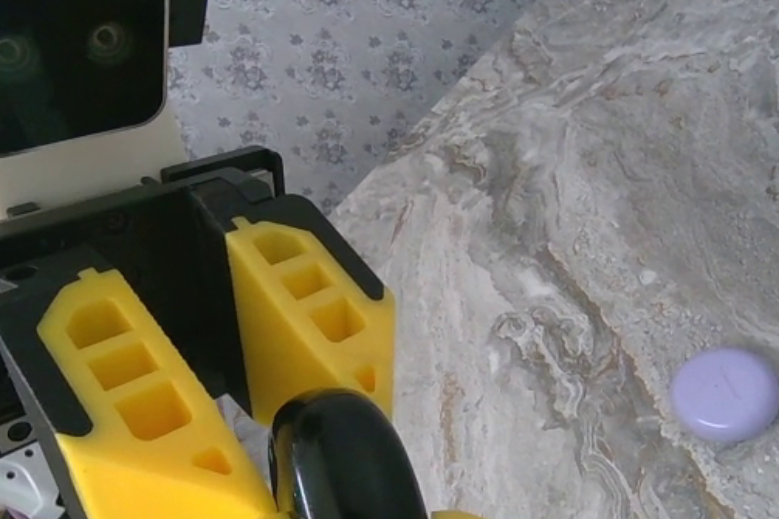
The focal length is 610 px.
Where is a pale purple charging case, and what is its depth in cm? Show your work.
Position in the image: (725, 394)
Endpoints: (689, 431), (763, 358)
Size in the image = √((763 - 689)² + (431 - 358)²) = 104 px
True size ≈ 5.0 cm
Distance = focal length · true size / size in the image = 610 · 5.0 / 104 = 29.3 cm
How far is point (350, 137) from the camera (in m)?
0.71
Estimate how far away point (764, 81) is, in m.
0.39
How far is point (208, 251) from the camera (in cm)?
15.0
